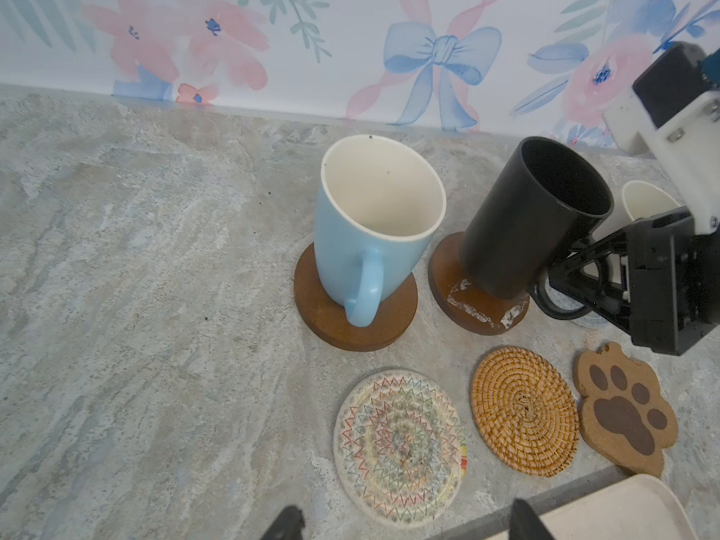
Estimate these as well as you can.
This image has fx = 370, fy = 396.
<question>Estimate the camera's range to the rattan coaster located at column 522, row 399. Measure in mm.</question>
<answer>Approximately 323mm.</answer>
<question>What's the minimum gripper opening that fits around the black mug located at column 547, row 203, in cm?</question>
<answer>Approximately 7.6cm.</answer>
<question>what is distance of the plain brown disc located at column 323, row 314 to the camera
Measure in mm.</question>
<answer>Approximately 294mm.</answer>
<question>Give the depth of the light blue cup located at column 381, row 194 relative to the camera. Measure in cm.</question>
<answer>Approximately 27.4cm.</answer>
